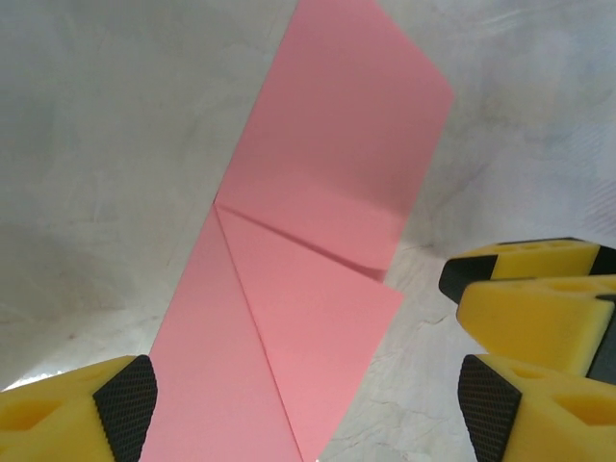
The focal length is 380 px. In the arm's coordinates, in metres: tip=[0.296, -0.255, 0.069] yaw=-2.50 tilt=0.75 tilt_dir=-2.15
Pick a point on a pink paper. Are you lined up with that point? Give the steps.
Pink paper: pixel (330, 163)
Going straight down, the gripper lands at: (209, 312)
Error right in the picture ≈ 0.054 m
Error up in the picture ≈ 0.049 m
Picture right, in the arm's axes = (cos(yaw), sin(yaw)) = (cos(-2.50), sin(-2.50)) = (-0.801, -0.598)
Picture up, in the arm's axes = (-sin(yaw), cos(yaw)) = (0.598, -0.801)
Move = error right × picture right + error up × picture up = 0.054 × (-0.801, -0.598) + 0.049 × (0.598, -0.801) = (-0.014, -0.072) m
Target = tip + move = (0.296, -0.255) + (-0.014, -0.072) = (0.282, -0.327) m
Distance to move = √((-0.014)² + (-0.072)²) = 0.073 m
Lined up (within 0.02 m)? 0.073 ≥ 0.02, so no
